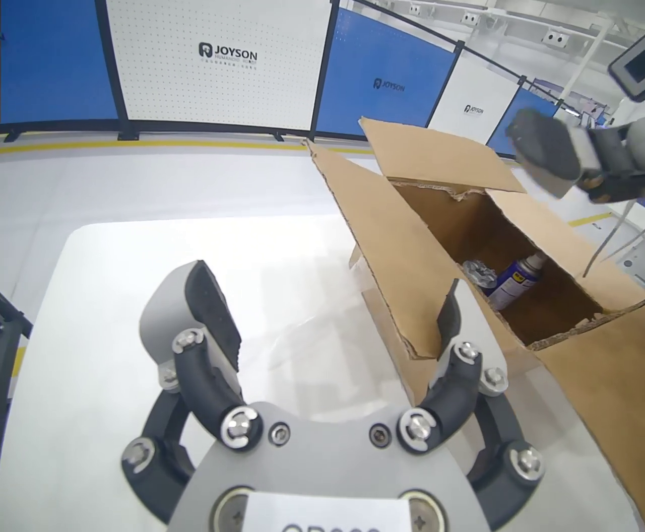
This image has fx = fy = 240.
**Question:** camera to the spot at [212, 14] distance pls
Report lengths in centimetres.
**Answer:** 144.0

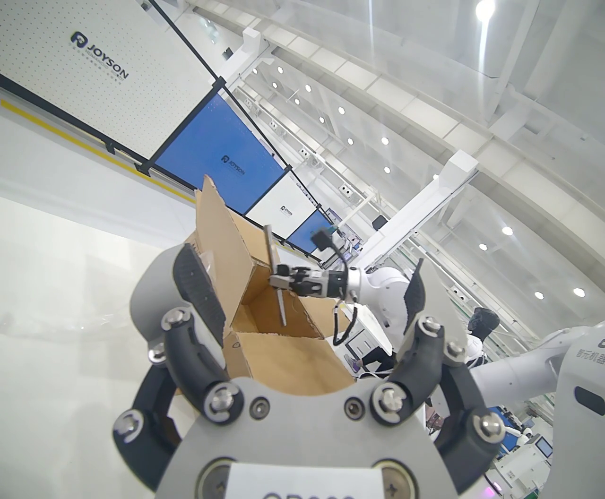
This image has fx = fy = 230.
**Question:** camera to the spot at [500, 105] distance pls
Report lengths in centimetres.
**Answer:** 697.9

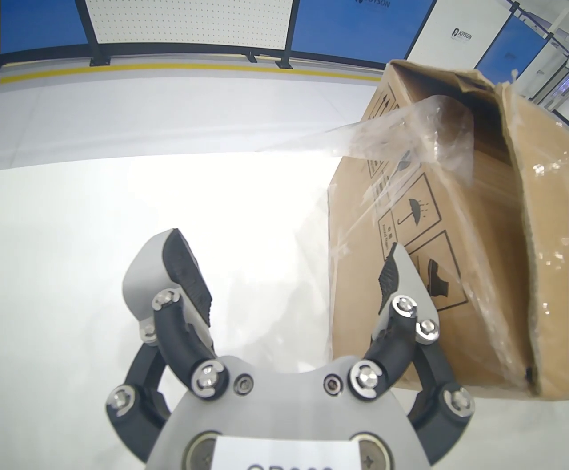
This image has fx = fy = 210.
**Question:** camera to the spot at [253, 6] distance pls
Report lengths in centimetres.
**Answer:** 152.6

